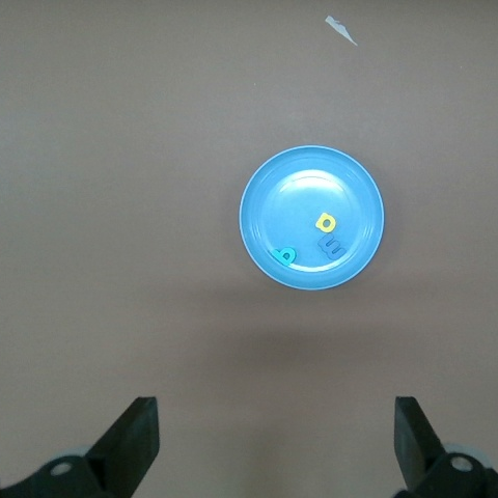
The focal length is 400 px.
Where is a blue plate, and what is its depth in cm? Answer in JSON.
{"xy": [269, 188], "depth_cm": 56.0}
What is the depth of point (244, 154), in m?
0.563
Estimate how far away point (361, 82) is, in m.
0.547
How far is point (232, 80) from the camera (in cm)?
54.9
